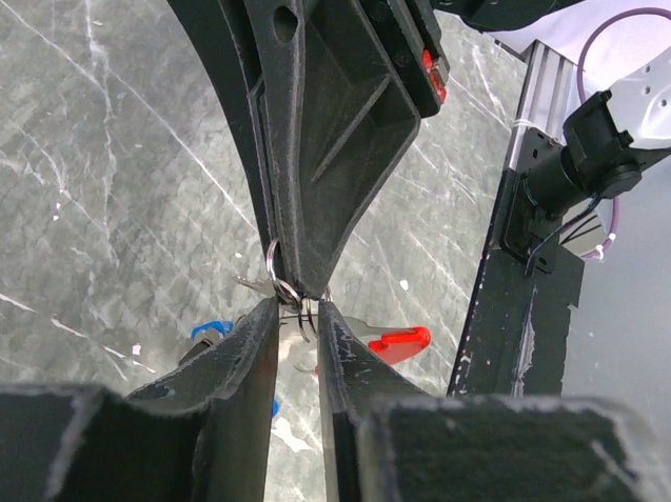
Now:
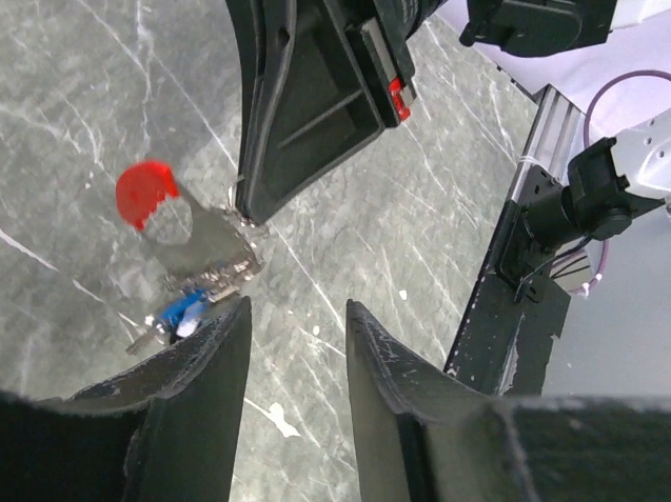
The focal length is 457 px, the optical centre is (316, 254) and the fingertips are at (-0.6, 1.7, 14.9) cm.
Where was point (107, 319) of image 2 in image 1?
[93, 354]
